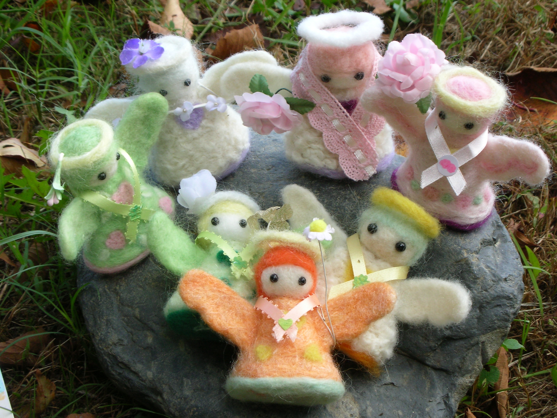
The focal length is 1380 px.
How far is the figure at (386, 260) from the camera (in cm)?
72.5
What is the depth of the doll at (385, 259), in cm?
72.5
